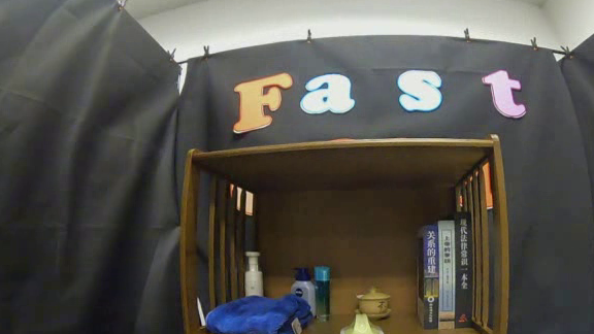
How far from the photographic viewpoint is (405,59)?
1591mm

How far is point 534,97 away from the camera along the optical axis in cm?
132.0

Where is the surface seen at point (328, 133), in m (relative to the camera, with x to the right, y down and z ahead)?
(0.135, -0.175, 1.516)

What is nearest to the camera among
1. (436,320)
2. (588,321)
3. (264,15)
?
(436,320)

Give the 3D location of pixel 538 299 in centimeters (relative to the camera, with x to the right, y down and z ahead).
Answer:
(93.7, 55.1, 96.7)

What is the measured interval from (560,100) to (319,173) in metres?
1.368

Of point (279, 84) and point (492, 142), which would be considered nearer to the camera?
point (492, 142)

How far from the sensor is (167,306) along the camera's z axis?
1247 millimetres

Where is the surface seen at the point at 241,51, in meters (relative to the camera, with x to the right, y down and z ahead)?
(-0.357, -0.816, 1.925)

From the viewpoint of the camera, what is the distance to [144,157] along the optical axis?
4.787 feet

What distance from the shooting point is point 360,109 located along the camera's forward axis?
152.3 centimetres

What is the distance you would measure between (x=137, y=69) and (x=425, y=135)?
1.415 meters

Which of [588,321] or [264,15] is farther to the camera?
[264,15]

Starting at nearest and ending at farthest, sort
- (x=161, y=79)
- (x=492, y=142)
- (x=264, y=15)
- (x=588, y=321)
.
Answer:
(x=492, y=142) → (x=588, y=321) → (x=161, y=79) → (x=264, y=15)

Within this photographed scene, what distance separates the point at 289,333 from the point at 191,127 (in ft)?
4.653

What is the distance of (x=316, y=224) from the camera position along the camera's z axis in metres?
0.951

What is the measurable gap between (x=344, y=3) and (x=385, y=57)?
0.710 m

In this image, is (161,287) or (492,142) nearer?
(492,142)

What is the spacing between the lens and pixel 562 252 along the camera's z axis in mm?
1011

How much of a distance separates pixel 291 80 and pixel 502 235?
144.0 centimetres

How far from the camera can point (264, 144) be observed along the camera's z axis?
1.589m

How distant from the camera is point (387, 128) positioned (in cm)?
144.8

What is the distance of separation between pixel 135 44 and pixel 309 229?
1.394 metres
